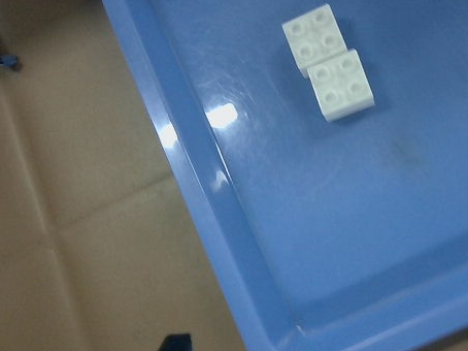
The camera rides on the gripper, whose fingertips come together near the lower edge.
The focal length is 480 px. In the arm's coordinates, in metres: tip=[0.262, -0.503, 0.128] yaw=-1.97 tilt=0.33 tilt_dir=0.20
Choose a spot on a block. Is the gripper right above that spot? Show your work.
Block: pixel (314, 38)
Spot straight below the gripper: (362, 305)
Offset right in the picture ≈ -0.021 m
Offset up in the picture ≈ 0.160 m
Picture right, in the arm's axes = (cos(yaw), sin(yaw)) = (cos(-1.97), sin(-1.97)) = (-0.389, -0.921)
Picture up, in the arm's axes = (-sin(yaw), cos(yaw)) = (0.921, -0.389)
Move = offset right * picture right + offset up * picture up = -0.021 * (-0.389, -0.921) + 0.160 * (0.921, -0.389) = (0.156, -0.043) m
Target = tip + move = (0.262, -0.503) + (0.156, -0.043) = (0.418, -0.546) m
Distance to move = sqrt(0.156^2 + (-0.043)^2) = 0.162 m
Lined up (within 0.02 m)? 0.162 >= 0.02, so no
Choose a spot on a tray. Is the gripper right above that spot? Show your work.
Tray: pixel (378, 229)
Spot straight below the gripper: (362, 305)
Offset right in the picture ≈ 0.011 m
Offset up in the picture ≈ 0.045 m
Picture right, in the arm's axes = (cos(yaw), sin(yaw)) = (cos(-1.97), sin(-1.97)) = (-0.389, -0.921)
Picture up, in the arm's axes = (-sin(yaw), cos(yaw)) = (0.921, -0.389)
Move = offset right * picture right + offset up * picture up = 0.011 * (-0.389, -0.921) + 0.045 * (0.921, -0.389) = (0.037, -0.028) m
Target = tip + move = (0.262, -0.503) + (0.037, -0.028) = (0.299, -0.531) m
Distance to move = sqrt(0.037^2 + (-0.028)^2) = 0.046 m
Lined up (within 0.02 m)? 0.046 >= 0.02, so no
